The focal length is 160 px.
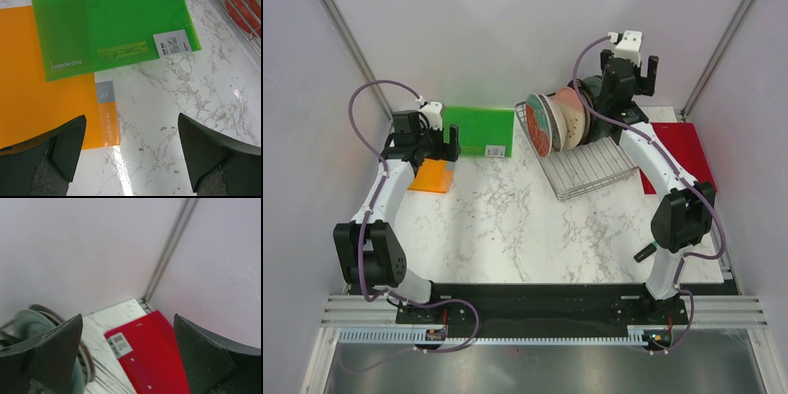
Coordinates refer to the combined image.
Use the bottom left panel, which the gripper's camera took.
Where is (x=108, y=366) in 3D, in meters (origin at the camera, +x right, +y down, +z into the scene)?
(-0.061, 0.204, 0.460)

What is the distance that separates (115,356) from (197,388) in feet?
1.340

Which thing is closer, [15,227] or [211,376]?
[211,376]

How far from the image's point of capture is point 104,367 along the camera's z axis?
456mm

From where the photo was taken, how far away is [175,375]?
19.03 inches

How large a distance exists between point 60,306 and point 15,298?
11.8 centimetres

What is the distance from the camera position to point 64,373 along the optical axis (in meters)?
0.107

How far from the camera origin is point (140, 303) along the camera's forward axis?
669 mm

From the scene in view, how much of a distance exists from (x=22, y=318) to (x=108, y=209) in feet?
0.871

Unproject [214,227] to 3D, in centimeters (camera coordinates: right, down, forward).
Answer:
(20.7, -16.8, 38.5)

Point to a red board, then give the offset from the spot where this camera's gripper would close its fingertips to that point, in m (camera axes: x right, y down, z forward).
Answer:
(152, 361), offset (0.075, 0.181, 0.346)

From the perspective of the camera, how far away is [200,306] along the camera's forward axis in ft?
1.604

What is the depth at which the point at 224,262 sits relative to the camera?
1.286ft

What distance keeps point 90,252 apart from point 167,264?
0.925 feet

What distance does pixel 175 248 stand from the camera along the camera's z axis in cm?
49.8

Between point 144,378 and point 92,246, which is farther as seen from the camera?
point 144,378

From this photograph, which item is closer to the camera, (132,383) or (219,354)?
(219,354)

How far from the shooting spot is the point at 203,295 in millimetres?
470
